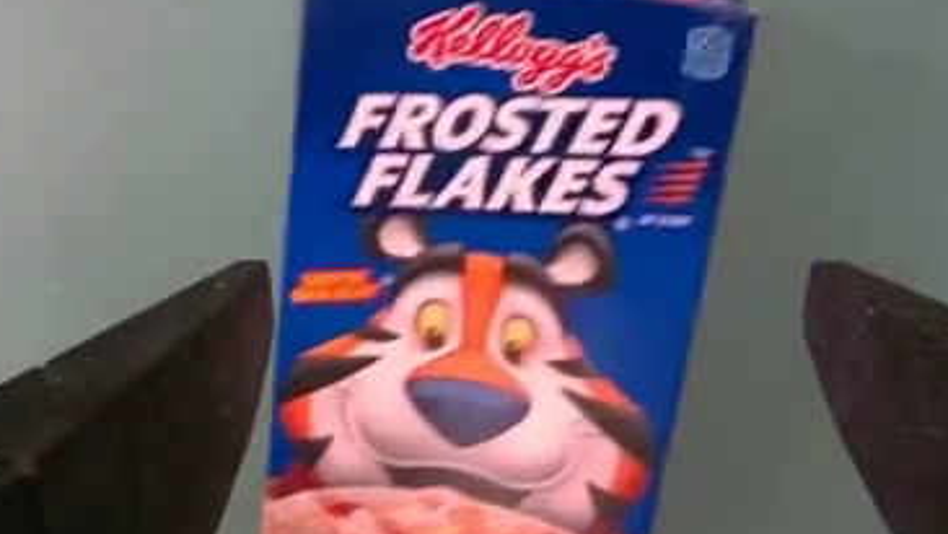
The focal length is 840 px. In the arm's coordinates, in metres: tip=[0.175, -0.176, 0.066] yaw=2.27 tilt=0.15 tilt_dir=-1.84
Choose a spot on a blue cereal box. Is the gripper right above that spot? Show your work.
Blue cereal box: pixel (519, 79)
Where the gripper would land: (543, 235)
Gap right in the image ≈ -0.004 m
Gap up in the image ≈ 0.025 m
Image right, in the arm's axes = (cos(yaw), sin(yaw)) = (cos(2.27), sin(2.27)) = (-0.644, 0.765)
Image up, in the arm's axes = (-sin(yaw), cos(yaw)) = (-0.765, -0.644)
Move = gap right · image right + gap up · image up = -0.004 · (-0.644, 0.765) + 0.025 · (-0.765, -0.644) = (-0.017, -0.019) m
Target = tip + move = (0.175, -0.176) + (-0.017, -0.019) = (0.158, -0.195) m
Distance to move = √((-0.017)² + (-0.019)²) = 0.025 m
Lined up (within 0.02 m)? 0.025 ≥ 0.02, so no
